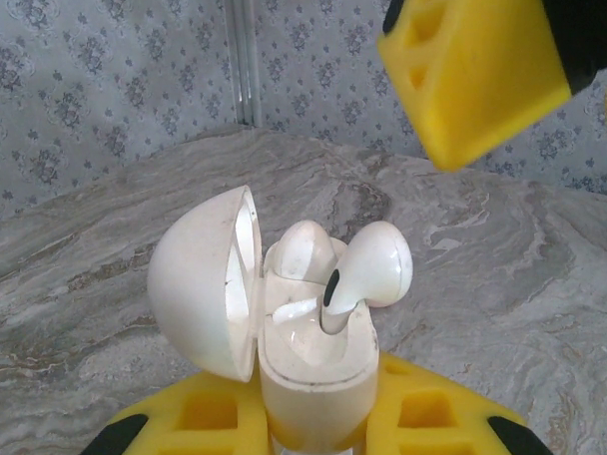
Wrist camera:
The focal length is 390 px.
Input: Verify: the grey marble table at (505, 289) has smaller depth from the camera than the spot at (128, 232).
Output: yes
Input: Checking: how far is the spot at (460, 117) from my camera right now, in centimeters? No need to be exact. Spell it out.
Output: eight centimetres
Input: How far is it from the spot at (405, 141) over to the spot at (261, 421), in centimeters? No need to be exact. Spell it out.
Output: seventy-two centimetres
